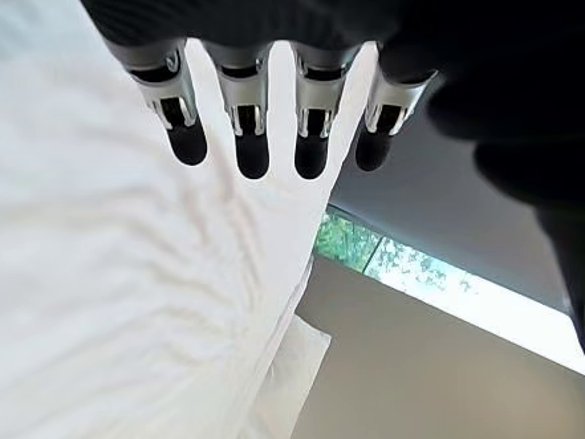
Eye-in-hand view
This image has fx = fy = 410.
The camera is separated from the point at (122, 423) by 468 mm.
Relative to the camera, the point at (537, 401) sits at a depth of 1440 mm.
The scene depth at the point at (208, 336) is 623 mm.
The point at (435, 109) appears at a camera distance of 71 mm.
Of the point at (11, 74) and the point at (260, 275), the more remote from the camera is the point at (260, 275).
